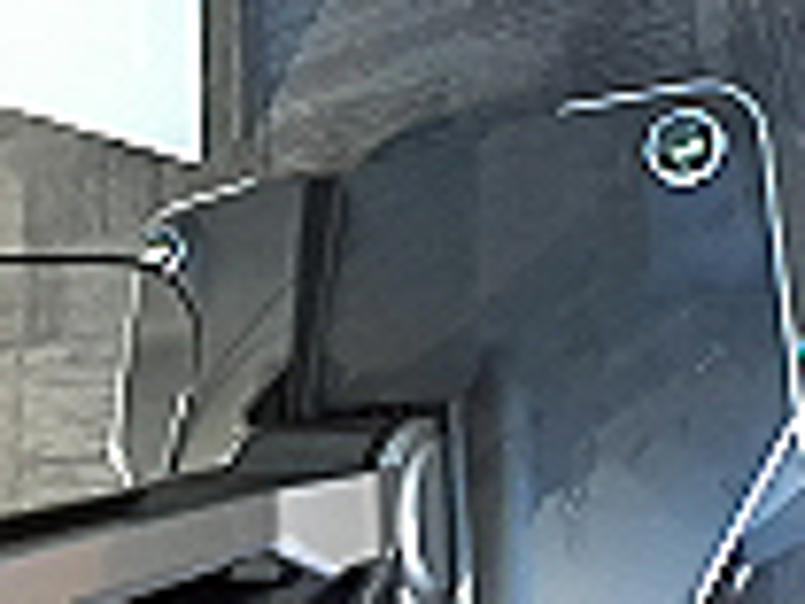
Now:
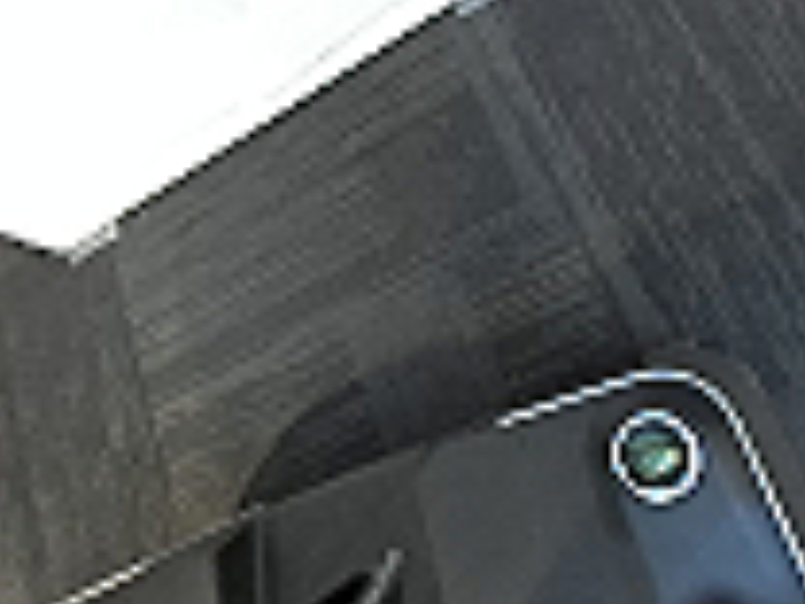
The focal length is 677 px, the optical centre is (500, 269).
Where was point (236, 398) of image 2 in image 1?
[341, 111]
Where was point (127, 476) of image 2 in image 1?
[240, 161]
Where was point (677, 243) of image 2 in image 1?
[779, 37]
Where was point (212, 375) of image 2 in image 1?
[325, 87]
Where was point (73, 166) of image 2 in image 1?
out of view
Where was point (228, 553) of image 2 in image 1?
[315, 186]
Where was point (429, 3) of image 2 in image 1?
out of view
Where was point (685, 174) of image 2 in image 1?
out of view
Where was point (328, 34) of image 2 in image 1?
out of view
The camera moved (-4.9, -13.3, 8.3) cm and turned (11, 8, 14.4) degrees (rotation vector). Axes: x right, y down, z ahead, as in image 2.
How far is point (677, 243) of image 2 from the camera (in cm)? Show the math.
In image 1: (779, 37)
Lens distortion: small
Corrected for the turn = (779, 37) rotated by (-11, -8, -14.4) degrees = (619, 136)
Disparity in y = 136 - 243 = -107 px
Pixels from centre = 136 - 269 = -133 px
Depth = (focal length * move down - pixels from centre * move ahead) / disparity = (677 * (-13.3) - (-133) * 8.3) / (-107) = (-9004.1 - (-1103.9)) / (-107) = -7900.2 / (-107) = 73.8 cm
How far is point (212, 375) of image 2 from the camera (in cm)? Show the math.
In image 1: (325, 87)
Lens distortion: small
Corrected for the turn = (325, 87) rotated by (-11, -8, -14.4) degrees = (201, 276)
Disparity in y = 276 - 375 = -99 px
Pixels from centre = 276 - 269 = 7 px
Depth = (focal length * move down - pixels from centre * move ahead) / disparity = (677 * (-13.3) - 7 * 8.3) / (-99) = (-9004.1 - 58.1) / (-99) = -9062.2 / (-99) = 91.5 cm
